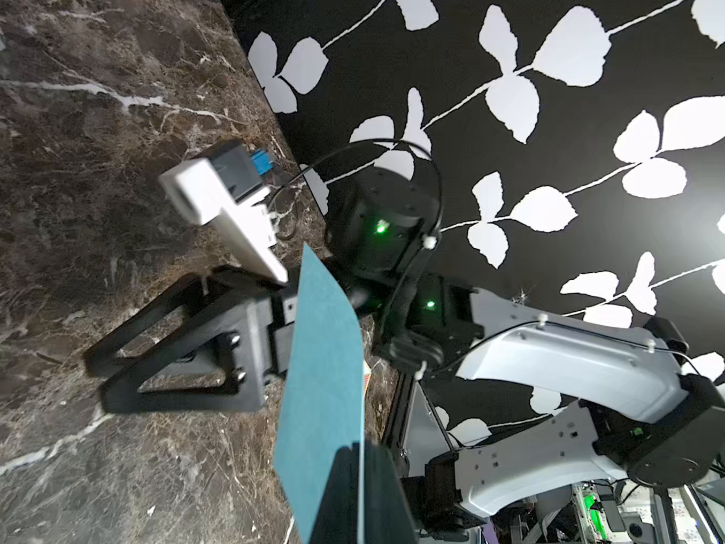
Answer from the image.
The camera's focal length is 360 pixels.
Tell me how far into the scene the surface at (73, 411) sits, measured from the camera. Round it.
10 in.
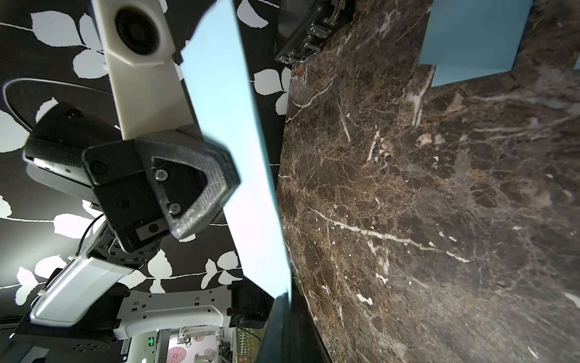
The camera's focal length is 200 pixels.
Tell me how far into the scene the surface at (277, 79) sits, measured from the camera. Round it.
26 in.
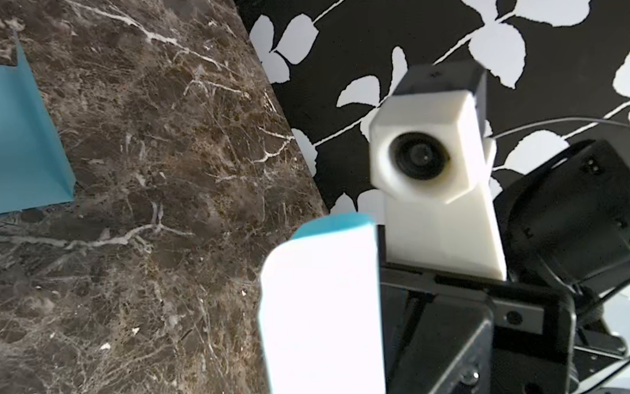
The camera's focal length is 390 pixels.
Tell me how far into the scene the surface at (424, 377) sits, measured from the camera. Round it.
4 in.
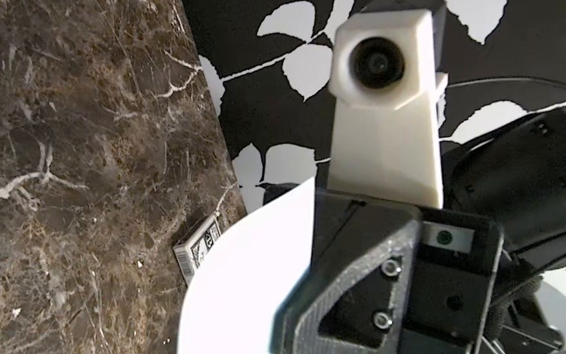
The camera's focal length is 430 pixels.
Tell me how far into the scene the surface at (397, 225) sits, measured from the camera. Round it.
6 in.
